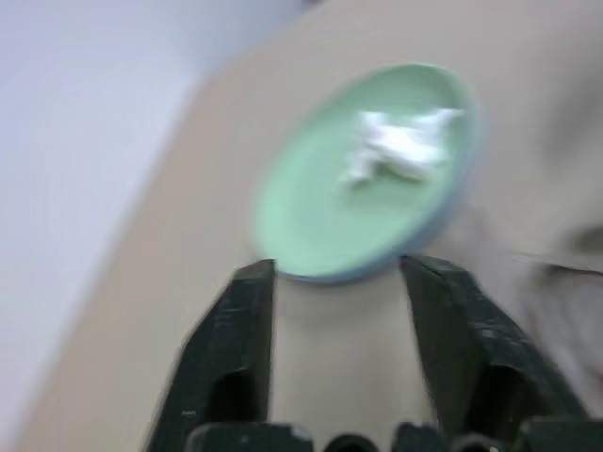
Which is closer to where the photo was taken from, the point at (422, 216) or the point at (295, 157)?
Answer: The point at (422, 216)
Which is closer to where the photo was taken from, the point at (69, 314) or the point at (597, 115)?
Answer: The point at (597, 115)
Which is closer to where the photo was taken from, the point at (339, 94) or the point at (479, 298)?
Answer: The point at (479, 298)
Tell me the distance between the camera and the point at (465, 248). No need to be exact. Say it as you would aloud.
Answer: Eight inches
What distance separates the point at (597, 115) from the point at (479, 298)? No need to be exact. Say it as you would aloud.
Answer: Eight inches
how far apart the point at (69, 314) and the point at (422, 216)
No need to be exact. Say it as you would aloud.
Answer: Twenty-one inches
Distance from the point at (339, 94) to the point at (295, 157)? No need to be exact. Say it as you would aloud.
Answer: Three inches
